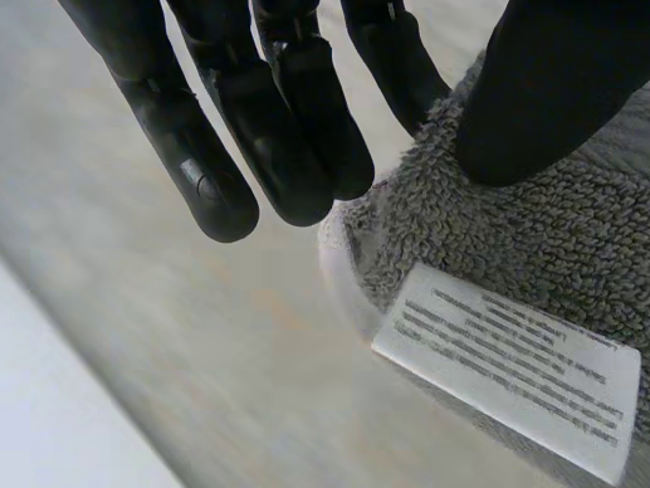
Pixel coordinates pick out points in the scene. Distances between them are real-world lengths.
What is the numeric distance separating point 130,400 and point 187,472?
0.383ft

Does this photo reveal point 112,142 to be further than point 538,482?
Yes

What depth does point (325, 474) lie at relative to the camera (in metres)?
0.526

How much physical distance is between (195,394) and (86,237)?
27.8 centimetres

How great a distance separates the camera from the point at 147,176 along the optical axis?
2.245ft

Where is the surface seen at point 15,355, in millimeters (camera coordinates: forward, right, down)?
(685, -414, 149)

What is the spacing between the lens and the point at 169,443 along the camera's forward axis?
1.957 feet

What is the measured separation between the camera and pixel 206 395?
0.591 metres

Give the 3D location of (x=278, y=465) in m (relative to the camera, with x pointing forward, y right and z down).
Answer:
(0.545, -0.050, 0.242)

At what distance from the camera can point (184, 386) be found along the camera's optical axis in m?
0.603

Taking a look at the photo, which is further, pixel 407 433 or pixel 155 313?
pixel 155 313

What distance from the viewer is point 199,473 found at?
575 millimetres

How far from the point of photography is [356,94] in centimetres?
60.1

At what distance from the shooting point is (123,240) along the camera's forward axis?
676 millimetres

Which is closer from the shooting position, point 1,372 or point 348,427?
point 348,427

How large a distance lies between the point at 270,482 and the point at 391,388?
170 mm

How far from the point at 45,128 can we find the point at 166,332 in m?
0.394
